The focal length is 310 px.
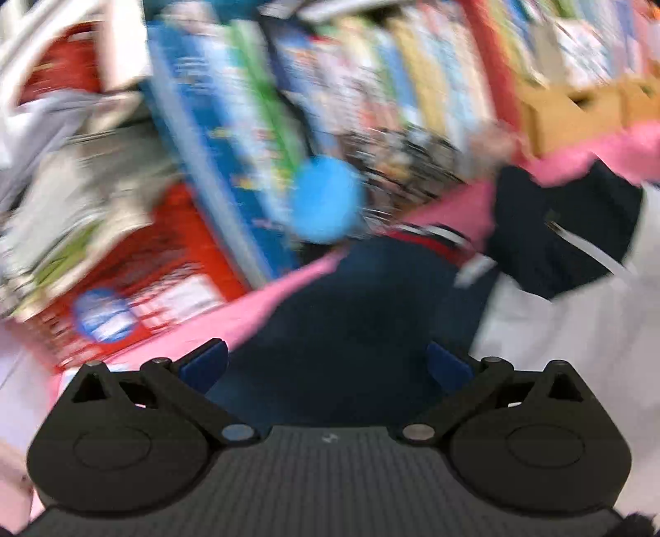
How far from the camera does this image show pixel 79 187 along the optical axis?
168mm

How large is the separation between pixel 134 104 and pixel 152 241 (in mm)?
127

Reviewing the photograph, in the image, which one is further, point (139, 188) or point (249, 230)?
point (249, 230)

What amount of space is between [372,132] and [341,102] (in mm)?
45

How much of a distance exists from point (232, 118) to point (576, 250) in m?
0.305

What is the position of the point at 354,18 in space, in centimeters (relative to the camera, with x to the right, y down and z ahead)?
(2.4, -24.1, 22.7)

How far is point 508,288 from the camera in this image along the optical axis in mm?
190

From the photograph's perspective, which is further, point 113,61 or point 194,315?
point 194,315

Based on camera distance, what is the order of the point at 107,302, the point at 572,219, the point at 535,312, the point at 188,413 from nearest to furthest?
the point at 188,413, the point at 535,312, the point at 572,219, the point at 107,302

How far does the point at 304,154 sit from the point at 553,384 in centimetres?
26.2

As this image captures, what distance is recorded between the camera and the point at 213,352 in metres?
0.119

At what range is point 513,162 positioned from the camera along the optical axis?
0.984ft

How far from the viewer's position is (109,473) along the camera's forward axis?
0.037 meters

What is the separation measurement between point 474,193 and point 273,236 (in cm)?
22.8

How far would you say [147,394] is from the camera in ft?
0.254

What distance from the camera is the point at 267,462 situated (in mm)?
50

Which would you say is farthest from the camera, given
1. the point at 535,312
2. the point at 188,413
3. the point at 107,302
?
the point at 107,302

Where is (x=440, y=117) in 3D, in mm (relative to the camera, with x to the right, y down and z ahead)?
(126, -170, 305)

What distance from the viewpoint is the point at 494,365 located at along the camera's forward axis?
0.286 ft

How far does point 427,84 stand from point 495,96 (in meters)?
0.083

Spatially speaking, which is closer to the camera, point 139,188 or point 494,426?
point 494,426

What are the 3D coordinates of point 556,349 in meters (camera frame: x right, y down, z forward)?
(0.135, 0.049, 0.141)

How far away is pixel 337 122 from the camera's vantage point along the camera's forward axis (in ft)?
0.907
